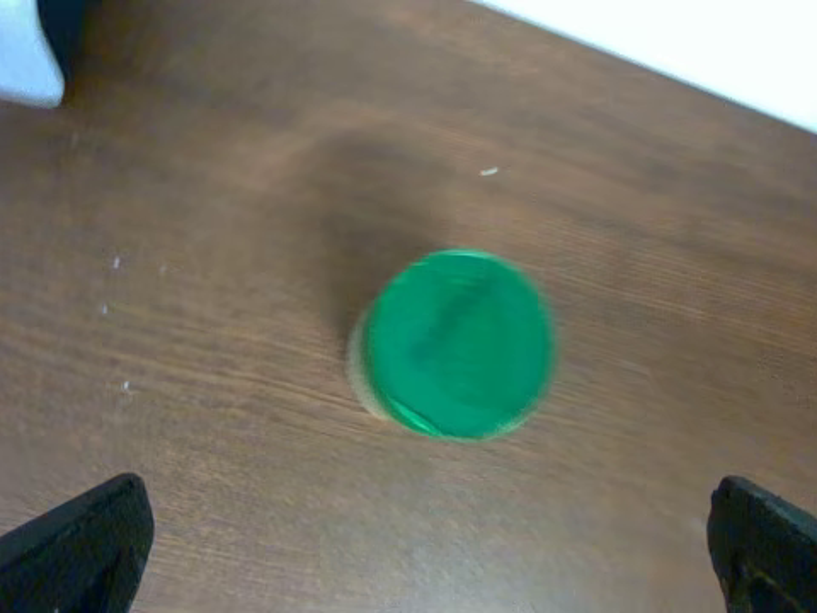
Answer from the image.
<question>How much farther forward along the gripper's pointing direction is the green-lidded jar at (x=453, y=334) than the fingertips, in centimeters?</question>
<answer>9.8 centimeters</answer>
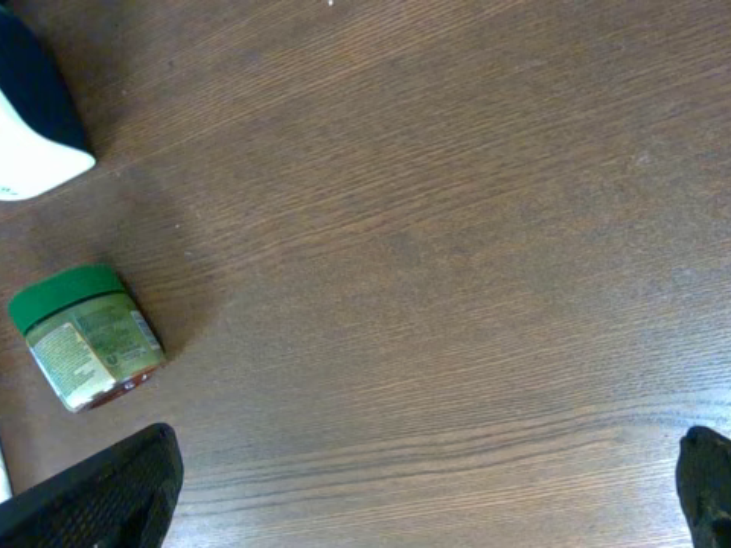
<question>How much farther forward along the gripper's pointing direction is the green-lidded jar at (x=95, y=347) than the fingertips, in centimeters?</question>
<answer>19.5 centimeters</answer>
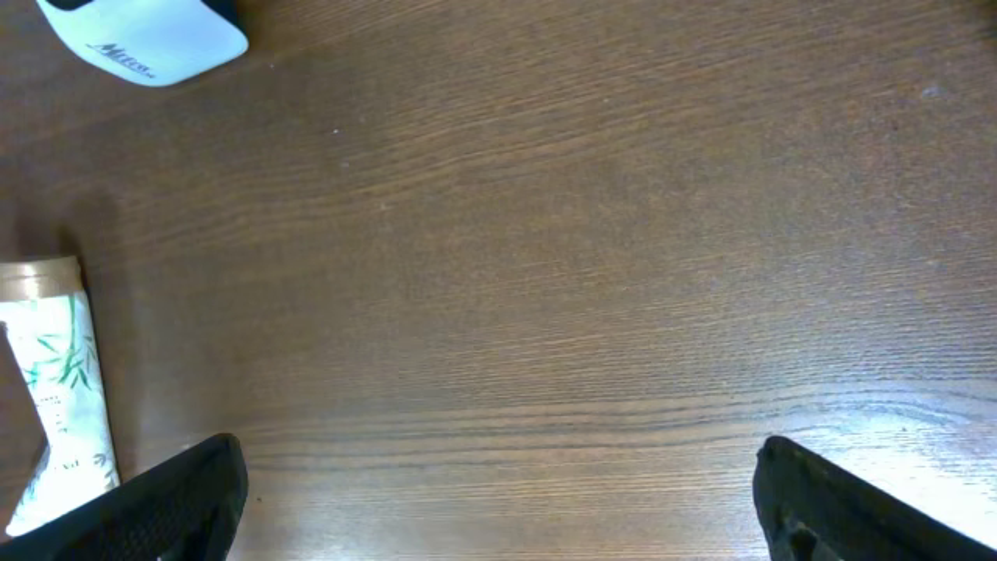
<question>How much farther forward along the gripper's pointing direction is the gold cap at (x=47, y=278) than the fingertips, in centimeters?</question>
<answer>23.5 centimeters</answer>
